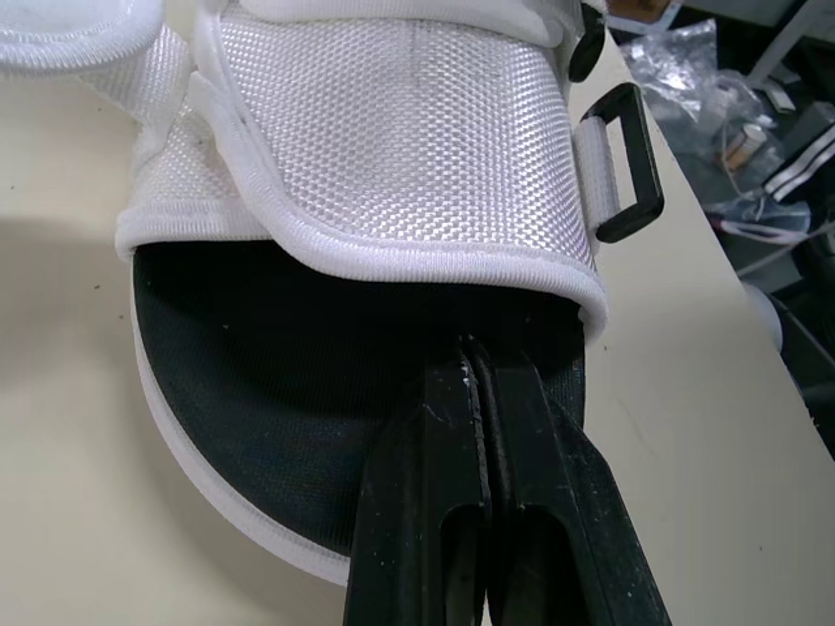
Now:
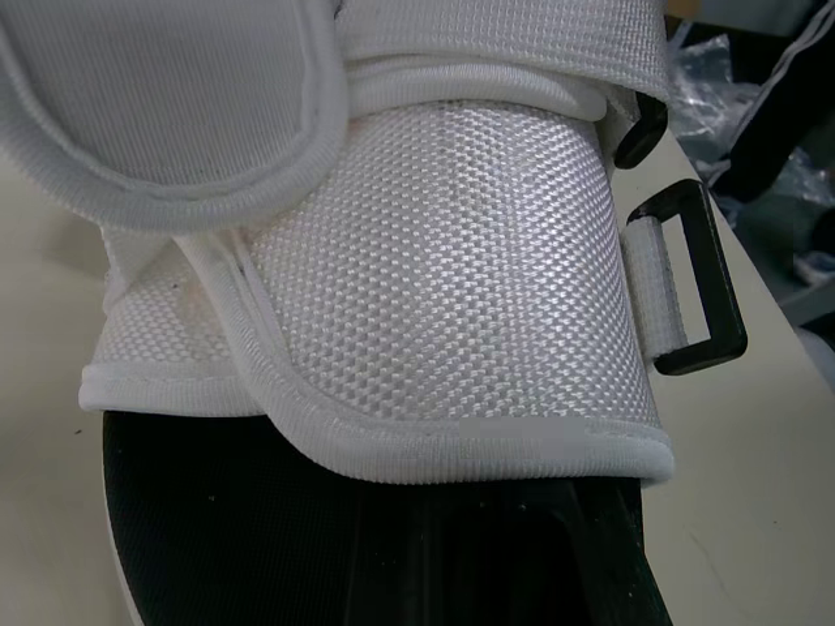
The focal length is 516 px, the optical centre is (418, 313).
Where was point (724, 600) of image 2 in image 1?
[640, 449]
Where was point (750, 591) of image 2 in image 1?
[662, 444]
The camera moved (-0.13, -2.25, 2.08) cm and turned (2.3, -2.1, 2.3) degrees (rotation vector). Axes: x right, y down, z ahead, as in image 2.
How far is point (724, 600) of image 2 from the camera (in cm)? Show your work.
Match in image 1: (640, 449)
Lens distortion: small
With the camera's turn undone = (640, 449) rotated by (-2.3, 2.1, -2.3) degrees = (671, 464)
Disparity in y = 464 − 600 = -136 px
Pixels from centre = 464 − 313 = 151 px
Depth = (focal length × move down − pixels from centre × move ahead) ÷ disparity = (516 × (-2.25) − 151 × 2.08) ÷ (-136) = (-1161 − 314.08) ÷ (-136) = -1475.08 ÷ (-136) = 10.8 cm
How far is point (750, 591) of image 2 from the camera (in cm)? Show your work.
Match in image 1: (662, 444)
Lens distortion: small
With the camera's turn undone = (662, 444) rotated by (-2.3, 2.1, -2.3) degrees = (694, 458)
Disparity in y = 458 − 591 = -133 px
Pixels from centre = 458 − 313 = 145 px
Depth = (focal length × move down − pixels from centre × move ahead) ÷ disparity = (516 × (-2.25) − 145 × 2.08) ÷ (-133) = (-1161 − 301.6) ÷ (-133) = -1462.6 ÷ (-133) = 11.0 cm
